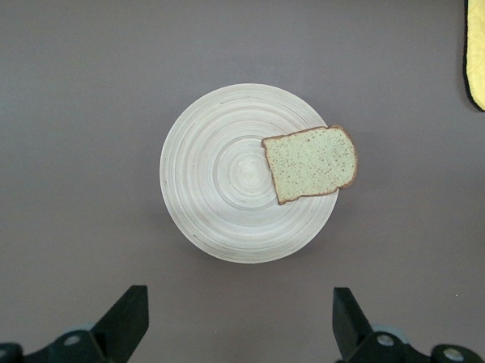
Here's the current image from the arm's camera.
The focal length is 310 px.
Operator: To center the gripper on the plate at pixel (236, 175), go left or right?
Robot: left
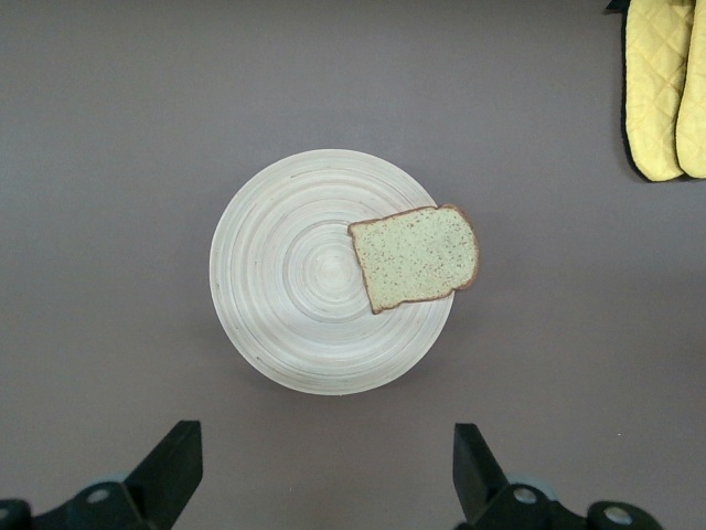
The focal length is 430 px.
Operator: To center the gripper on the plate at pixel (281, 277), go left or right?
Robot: left
